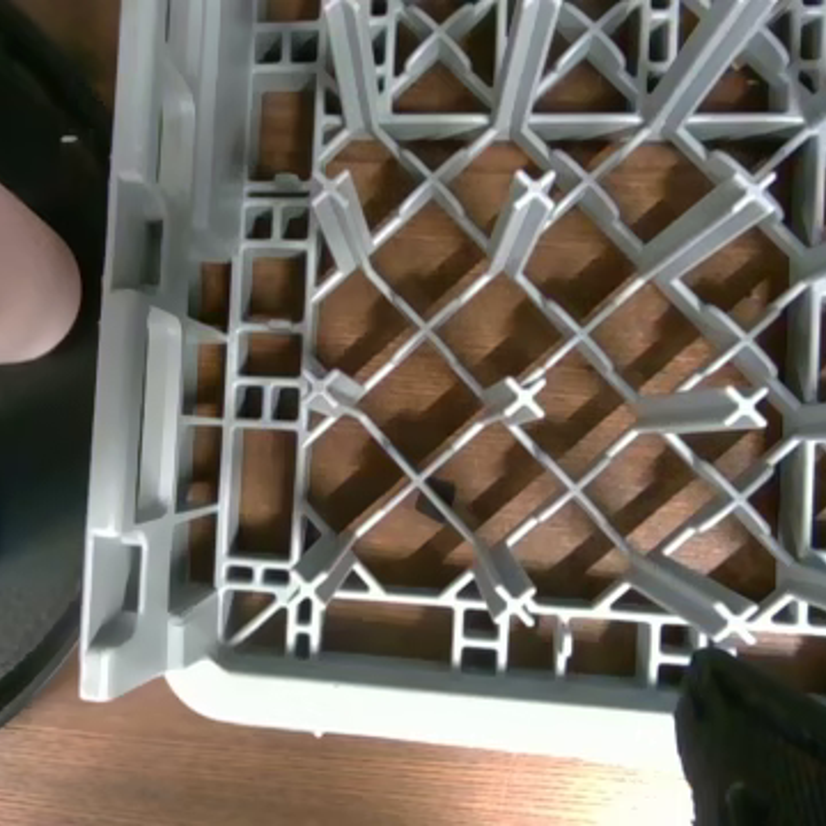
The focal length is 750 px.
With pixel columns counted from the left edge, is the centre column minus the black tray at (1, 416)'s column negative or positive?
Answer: positive
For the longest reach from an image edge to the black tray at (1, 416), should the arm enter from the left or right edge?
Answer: right
